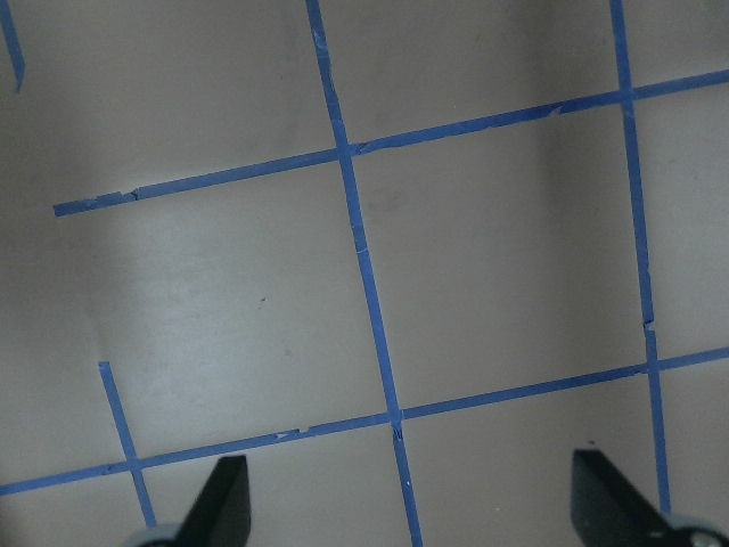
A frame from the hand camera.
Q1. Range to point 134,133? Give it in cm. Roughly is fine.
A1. Approx. 44 cm.

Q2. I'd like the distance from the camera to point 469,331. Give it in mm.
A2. Approx. 473 mm.

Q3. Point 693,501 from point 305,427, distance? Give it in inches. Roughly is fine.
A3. Approx. 15 in.

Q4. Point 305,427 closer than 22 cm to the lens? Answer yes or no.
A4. No.

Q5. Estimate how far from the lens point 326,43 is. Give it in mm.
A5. Approx. 427 mm.

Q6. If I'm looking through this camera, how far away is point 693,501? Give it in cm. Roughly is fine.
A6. Approx. 51 cm.

